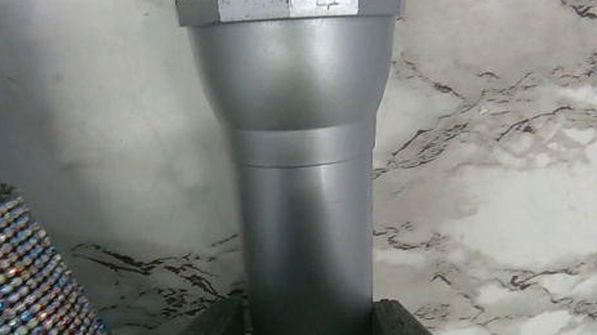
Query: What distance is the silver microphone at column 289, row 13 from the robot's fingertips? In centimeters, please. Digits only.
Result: 8.4
